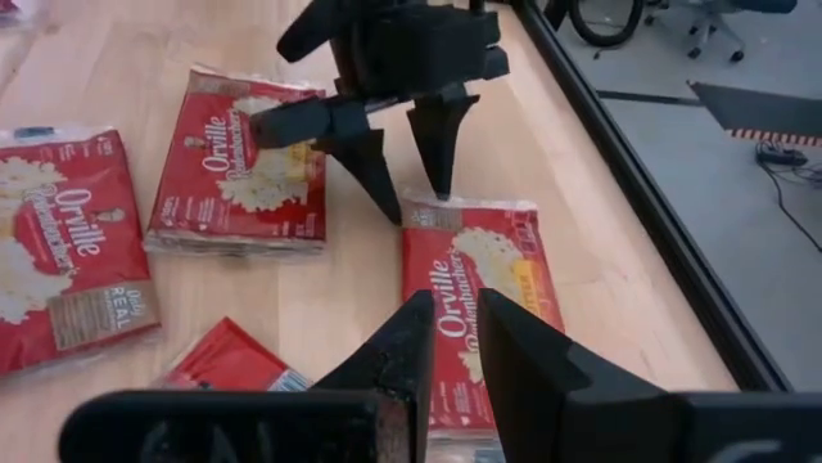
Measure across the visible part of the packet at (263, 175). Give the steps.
Actual size ≈ 10.5 cm
Edges: (167, 156), (324, 187)
Size in pixels = √((324 - 167)² + (187 - 156)²) = 160 px
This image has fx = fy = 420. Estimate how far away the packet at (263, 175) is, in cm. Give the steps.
Depth = focal length · actual size / size in pixels = 420 · 10.5 / 160 = 27.6 cm
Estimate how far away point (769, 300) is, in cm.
150.9
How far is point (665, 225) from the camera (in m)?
0.337
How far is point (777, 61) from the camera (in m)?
2.849
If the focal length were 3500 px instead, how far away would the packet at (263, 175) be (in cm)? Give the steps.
Depth = focal length · actual size / size in pixels = 3500 · 10.5 / 160 = 229.7 cm
